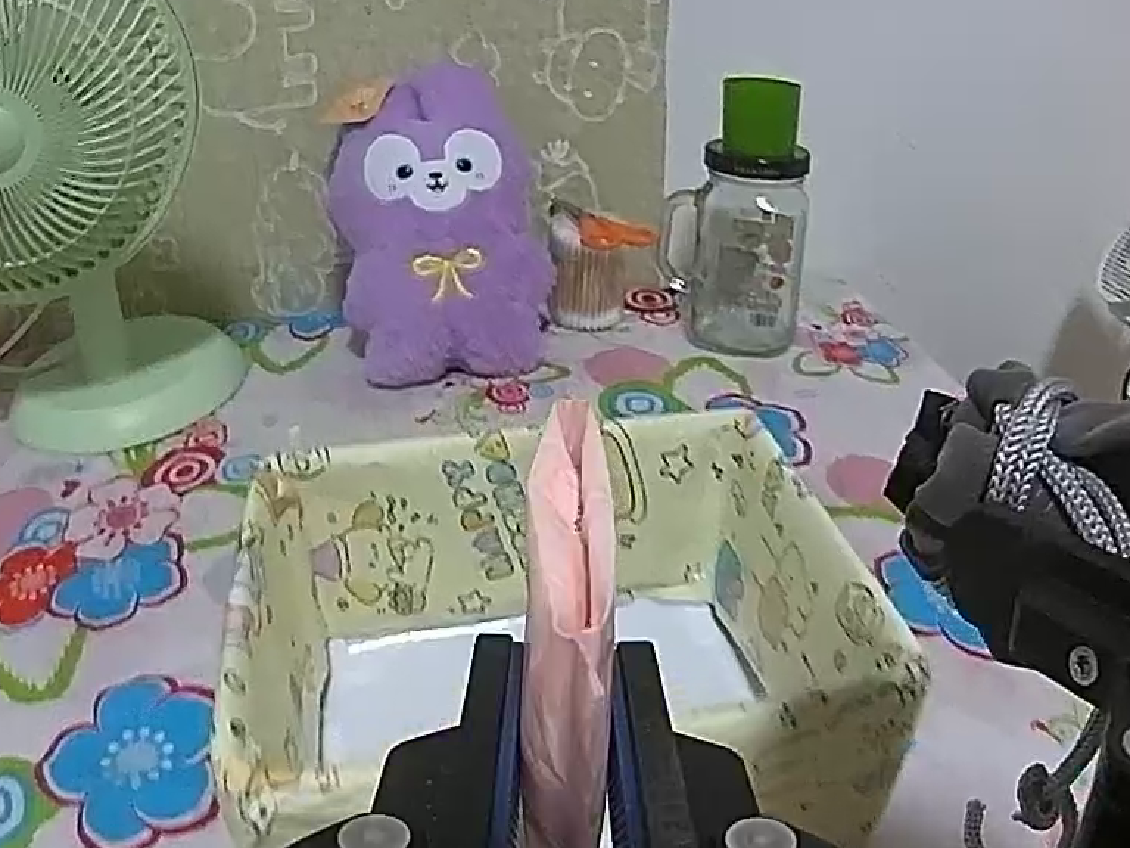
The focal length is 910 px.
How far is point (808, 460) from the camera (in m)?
0.511
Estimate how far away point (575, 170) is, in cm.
68.9
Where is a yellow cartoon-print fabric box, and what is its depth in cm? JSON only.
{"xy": [383, 539], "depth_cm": 34.9}
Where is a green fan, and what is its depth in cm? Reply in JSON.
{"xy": [15, 86], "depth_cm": 37.2}
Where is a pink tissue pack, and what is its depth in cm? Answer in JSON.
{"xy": [572, 518], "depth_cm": 11.8}
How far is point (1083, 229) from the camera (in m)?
0.798
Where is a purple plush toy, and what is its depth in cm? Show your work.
Pixel: (450, 279)
Edges: (342, 238), (527, 211)
Span in pixels = √((527 - 342)² + (238 - 211)²) = 187 px
Actual span ≈ 12.5 cm
Distance = focal length × actual span / span in pixels = 910 × 12.5 / 187 = 60.8 cm
